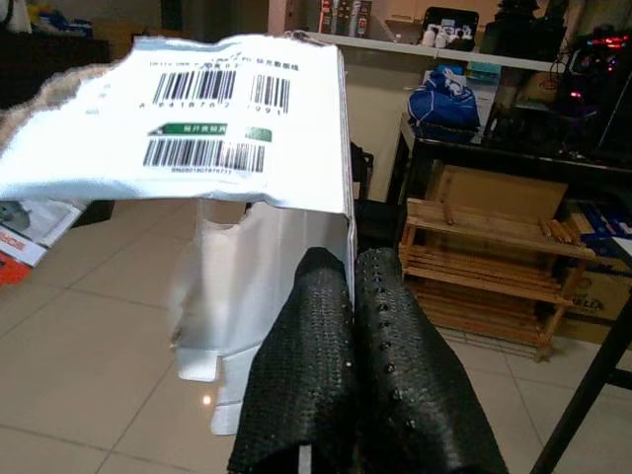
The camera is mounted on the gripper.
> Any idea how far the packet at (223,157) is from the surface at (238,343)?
Looks like 6.9 centimetres.
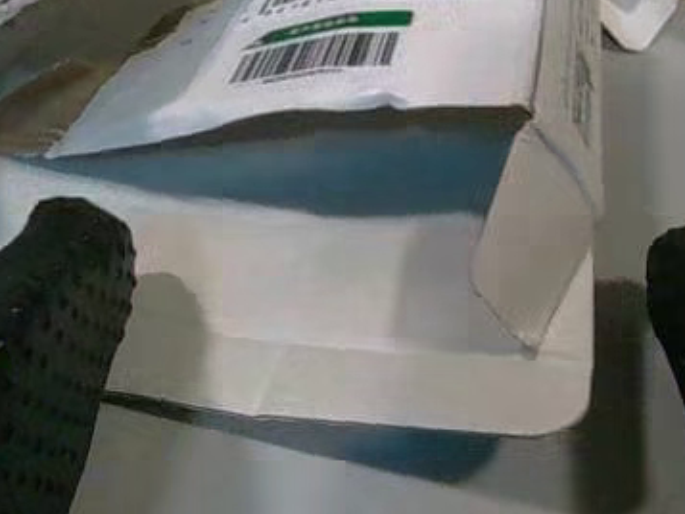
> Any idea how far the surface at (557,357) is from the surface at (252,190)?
Looks like 4.9 centimetres.
